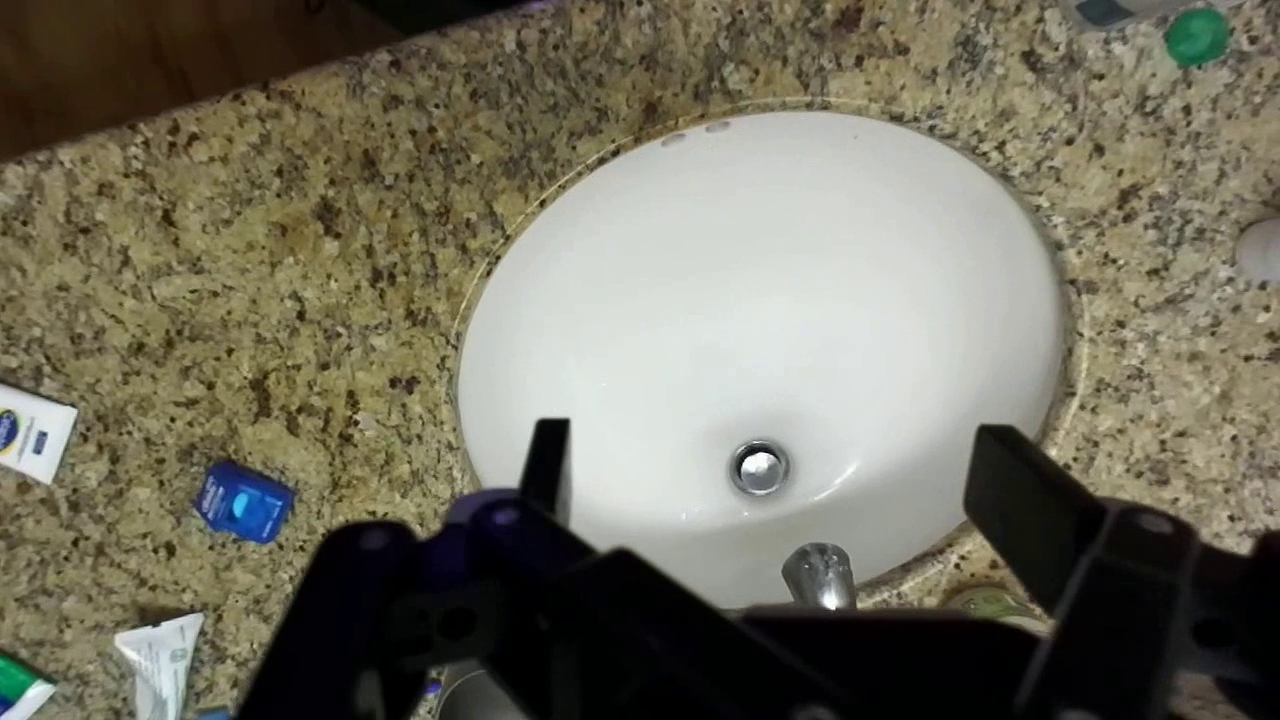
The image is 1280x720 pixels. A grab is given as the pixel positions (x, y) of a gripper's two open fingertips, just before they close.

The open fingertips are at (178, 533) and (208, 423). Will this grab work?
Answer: No

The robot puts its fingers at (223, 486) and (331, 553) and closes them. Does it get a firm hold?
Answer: No

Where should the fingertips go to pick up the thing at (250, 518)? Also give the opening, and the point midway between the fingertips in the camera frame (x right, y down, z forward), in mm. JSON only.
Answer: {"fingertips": [[195, 457], [301, 532]], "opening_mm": 86, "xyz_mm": [-269, 91, 506]}

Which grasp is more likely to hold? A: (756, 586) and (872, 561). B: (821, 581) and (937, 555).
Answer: A

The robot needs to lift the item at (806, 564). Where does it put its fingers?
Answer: [[762, 568], [863, 556]]

